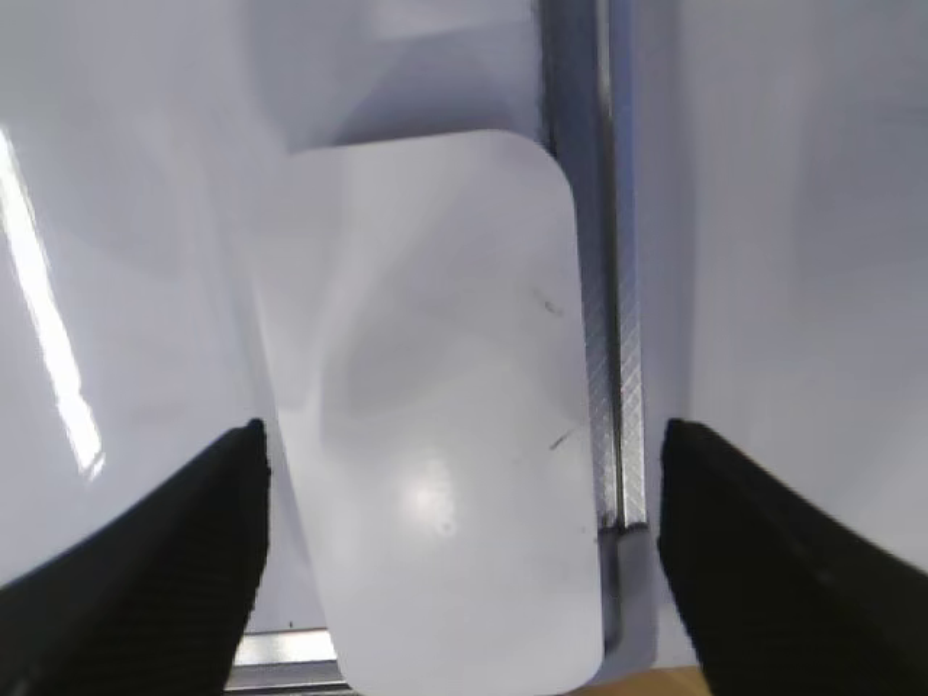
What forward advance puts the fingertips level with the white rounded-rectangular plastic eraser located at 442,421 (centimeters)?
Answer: 1.9 cm in the pointing direction.
